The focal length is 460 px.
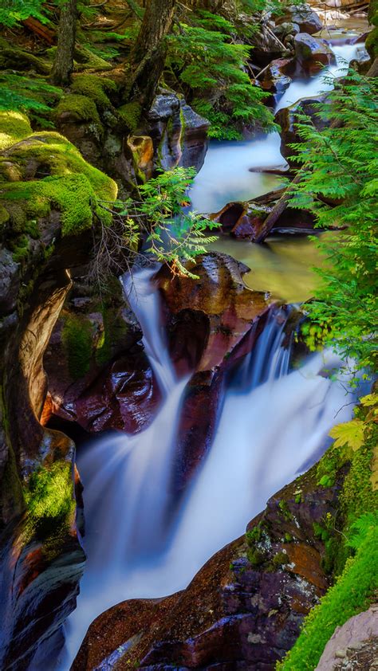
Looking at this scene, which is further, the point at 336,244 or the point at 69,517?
the point at 336,244

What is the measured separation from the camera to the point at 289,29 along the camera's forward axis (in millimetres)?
18328

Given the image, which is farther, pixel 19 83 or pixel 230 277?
pixel 230 277

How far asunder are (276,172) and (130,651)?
1250cm

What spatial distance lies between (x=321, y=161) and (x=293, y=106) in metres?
9.26

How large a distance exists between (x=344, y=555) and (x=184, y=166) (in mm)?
9842

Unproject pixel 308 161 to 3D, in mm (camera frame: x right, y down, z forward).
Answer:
(1439, -2104, 5547)

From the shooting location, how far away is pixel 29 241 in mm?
3564

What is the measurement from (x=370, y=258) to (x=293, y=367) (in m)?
3.45

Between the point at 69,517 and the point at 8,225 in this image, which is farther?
the point at 69,517

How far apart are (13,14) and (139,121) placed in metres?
4.60

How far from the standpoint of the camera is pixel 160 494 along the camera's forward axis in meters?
6.22

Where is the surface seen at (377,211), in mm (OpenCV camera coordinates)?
(1630, -1072, 3971)

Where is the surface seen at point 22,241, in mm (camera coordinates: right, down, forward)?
(-1266, -713, 3498)

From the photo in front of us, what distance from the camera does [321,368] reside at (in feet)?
23.1

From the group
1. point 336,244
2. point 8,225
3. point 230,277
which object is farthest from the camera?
point 230,277

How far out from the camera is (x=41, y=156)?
14.7 feet

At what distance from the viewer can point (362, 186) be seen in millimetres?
4523

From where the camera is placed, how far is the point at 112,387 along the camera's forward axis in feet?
22.5

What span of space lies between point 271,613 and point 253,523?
704 mm

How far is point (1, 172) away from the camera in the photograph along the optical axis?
3.93 m

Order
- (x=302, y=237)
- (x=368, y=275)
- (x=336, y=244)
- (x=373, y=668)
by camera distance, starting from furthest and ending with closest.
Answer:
(x=302, y=237), (x=336, y=244), (x=368, y=275), (x=373, y=668)

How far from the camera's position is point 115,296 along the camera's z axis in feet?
22.8
